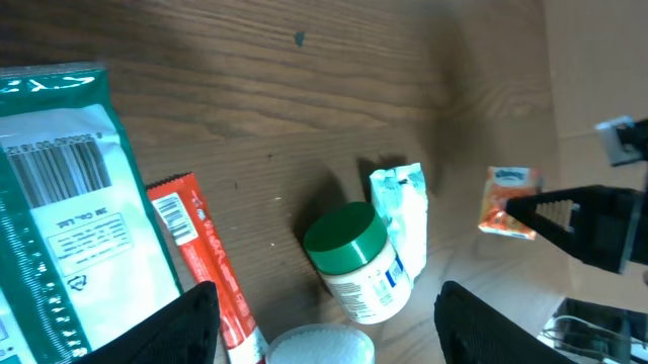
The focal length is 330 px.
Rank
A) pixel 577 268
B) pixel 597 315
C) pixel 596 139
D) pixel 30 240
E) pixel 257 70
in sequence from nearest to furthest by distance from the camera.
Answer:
pixel 30 240 < pixel 257 70 < pixel 596 139 < pixel 577 268 < pixel 597 315

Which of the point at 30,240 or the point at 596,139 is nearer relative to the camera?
the point at 30,240

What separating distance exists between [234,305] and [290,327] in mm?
65

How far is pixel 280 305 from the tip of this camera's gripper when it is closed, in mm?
190

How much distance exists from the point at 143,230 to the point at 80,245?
0.103 feet

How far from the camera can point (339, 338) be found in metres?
0.26

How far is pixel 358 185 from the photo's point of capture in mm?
335

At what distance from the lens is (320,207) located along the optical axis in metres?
0.30

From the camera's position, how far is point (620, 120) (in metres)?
0.28

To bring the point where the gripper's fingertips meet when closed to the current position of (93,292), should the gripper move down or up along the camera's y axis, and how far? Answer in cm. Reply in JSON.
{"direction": "down", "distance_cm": 2.5}

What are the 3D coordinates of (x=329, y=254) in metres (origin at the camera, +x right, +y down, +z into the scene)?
(0.002, 0.053, 0.244)

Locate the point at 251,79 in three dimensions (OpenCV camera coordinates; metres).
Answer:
(-0.059, -0.081, 0.259)

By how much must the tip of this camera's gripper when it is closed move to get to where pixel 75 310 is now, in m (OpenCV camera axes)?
(-0.129, 0.033, 0.072)

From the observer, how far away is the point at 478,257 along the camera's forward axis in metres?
0.50

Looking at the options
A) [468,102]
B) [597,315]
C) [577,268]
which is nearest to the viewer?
[468,102]

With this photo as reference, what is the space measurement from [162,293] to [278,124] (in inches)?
5.95

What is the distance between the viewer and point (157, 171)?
213 mm

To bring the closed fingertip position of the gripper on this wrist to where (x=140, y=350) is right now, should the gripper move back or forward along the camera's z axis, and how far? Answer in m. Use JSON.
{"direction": "back", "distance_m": 0.037}

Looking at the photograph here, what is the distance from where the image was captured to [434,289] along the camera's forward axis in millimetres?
420

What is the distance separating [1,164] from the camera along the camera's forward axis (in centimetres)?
15.3

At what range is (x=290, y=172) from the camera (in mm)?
280

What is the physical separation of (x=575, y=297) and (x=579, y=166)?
32.8 cm

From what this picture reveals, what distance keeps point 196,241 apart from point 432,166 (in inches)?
12.27

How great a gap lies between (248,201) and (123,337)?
194 mm

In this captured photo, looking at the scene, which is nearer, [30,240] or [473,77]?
[30,240]

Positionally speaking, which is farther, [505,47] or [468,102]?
[505,47]

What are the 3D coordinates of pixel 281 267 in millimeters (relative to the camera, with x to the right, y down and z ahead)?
(-37, 70, 271)
